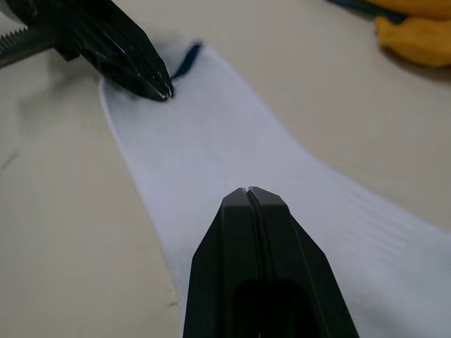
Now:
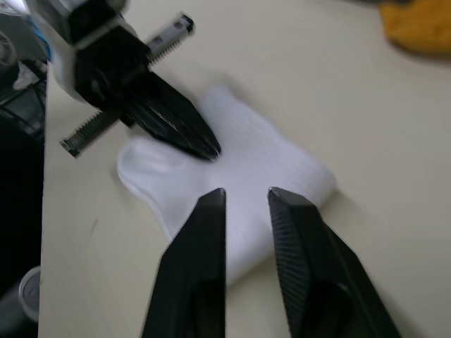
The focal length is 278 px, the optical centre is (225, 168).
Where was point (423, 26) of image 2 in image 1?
[417, 39]
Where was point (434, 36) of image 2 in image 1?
[428, 48]
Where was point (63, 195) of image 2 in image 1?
out of view
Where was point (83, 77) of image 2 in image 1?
out of view
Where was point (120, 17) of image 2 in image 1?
out of view
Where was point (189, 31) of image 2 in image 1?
out of view
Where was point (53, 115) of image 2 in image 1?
out of view
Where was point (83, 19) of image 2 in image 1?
out of view
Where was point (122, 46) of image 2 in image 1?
out of view
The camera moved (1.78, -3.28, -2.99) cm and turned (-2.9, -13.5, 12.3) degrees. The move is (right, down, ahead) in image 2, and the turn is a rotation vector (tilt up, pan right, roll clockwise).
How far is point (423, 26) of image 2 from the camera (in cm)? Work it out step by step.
Match in image 1: (417, 39)
Lens distortion: small
With the camera's turn undone = (417, 39) rotated by (2.9, 13.5, -12.3) degrees = (498, -66)
Parallax in y = -66 − 26 = -92 px
Pixels from centre = -66 − 168 = -234 px
Depth = (focal length × move down − pixels from centre × move ahead) ÷ parallax = (278 × (-3.28) − (-234) × (-2.99)) ÷ (-92) = (-911.84 − 699.66) ÷ (-92) = -1611.5 ÷ (-92) = 17.5 cm
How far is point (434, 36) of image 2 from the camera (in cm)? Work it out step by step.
Match in image 1: (428, 48)
Lens distortion: small
With the camera's turn undone = (428, 48) rotated by (2.9, 13.5, -12.3) degrees = (517, -60)
Parallax in y = -60 − 36 = -96 px
Pixels from centre = -60 − 168 = -228 px
Depth = (focal length × move down − pixels from centre × move ahead) ÷ parallax = (278 × (-3.28) − (-228) × (-2.99)) ÷ (-96) = (-911.84 − 681.72) ÷ (-96) = -1593.56 ÷ (-96) = 16.6 cm
